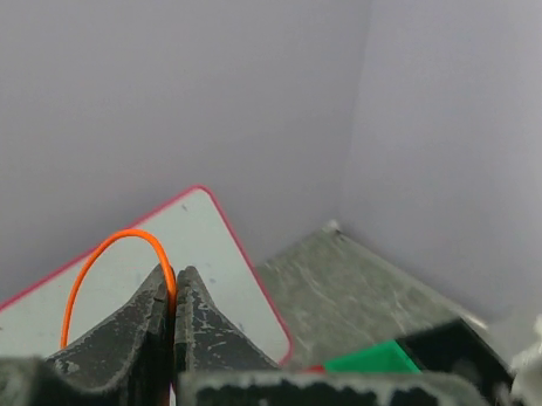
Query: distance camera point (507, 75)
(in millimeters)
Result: approximately 782 mm
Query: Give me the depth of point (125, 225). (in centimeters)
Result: approximately 71.2 cm
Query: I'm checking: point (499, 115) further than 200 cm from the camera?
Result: nope
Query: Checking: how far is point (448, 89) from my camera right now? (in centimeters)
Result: approximately 85.3 cm
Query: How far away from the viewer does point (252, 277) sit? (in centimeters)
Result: approximately 76.5 cm
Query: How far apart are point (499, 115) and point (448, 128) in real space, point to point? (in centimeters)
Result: approximately 8.4 cm
